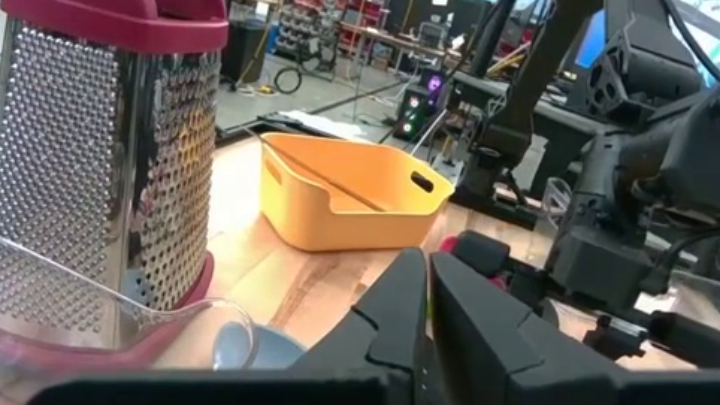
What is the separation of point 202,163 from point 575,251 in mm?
253

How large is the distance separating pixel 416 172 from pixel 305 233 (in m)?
0.197

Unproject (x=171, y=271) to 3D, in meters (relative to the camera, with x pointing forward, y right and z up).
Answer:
(0.315, -0.120, -0.044)

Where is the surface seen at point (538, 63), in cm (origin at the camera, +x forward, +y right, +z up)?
(63.5, 24.1, 18.8)

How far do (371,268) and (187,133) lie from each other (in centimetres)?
26.3

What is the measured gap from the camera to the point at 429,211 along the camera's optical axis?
1.789 feet

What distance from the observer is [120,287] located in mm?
279

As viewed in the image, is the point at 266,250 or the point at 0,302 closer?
the point at 0,302

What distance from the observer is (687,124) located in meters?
0.249

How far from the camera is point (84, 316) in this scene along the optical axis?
27.7cm

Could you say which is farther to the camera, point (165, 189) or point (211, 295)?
point (211, 295)

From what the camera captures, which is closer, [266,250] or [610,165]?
[610,165]

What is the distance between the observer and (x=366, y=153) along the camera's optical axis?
2.101 feet

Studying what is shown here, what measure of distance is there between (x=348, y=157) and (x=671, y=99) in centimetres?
38.9

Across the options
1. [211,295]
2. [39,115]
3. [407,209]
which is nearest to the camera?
[39,115]

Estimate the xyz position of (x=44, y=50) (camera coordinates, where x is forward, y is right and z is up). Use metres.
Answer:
(0.240, -0.155, 0.075)

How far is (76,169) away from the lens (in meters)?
0.258

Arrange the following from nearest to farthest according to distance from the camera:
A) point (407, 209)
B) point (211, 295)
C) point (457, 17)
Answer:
point (211, 295) < point (407, 209) < point (457, 17)

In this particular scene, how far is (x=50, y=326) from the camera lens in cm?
27.9

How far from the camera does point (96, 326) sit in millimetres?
279

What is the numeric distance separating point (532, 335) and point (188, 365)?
26.8cm

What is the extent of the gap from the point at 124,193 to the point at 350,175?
1.282ft

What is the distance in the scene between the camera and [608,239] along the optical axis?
1.002 feet
